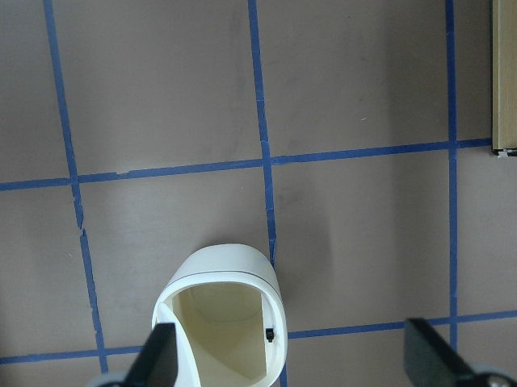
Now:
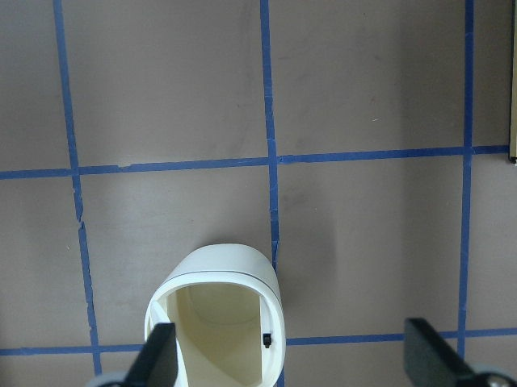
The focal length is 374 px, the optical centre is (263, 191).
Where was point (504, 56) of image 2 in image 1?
[484, 53]
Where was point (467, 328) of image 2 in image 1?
[458, 314]
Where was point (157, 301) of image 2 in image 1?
[163, 302]
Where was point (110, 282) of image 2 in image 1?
[113, 286]
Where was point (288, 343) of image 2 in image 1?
[290, 337]
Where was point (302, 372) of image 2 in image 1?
[303, 364]
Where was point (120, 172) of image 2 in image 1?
[119, 178]
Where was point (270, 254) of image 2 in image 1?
[268, 252]
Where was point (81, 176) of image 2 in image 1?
[81, 185]
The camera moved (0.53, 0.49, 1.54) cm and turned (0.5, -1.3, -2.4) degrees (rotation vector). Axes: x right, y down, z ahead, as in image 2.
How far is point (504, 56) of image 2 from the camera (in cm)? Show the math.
Match in image 1: (484, 53)
Lens distortion: small
Corrected for the turn = (484, 53) rotated by (-0.5, 1.3, 2.4) degrees = (501, 64)
Shift in y = 64 - 56 = 8 px, too small to triangulate
Estimated depth ≈ 42.4 cm
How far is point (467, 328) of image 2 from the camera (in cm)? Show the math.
Match in image 1: (458, 314)
Lens distortion: small
Corrected for the turn = (458, 314) rotated by (-0.5, 1.3, 2.4) degrees = (464, 328)
Shift in x = 464 - 467 = -3 px, too small to triangulate
Estimated depth ≈ 47.5 cm
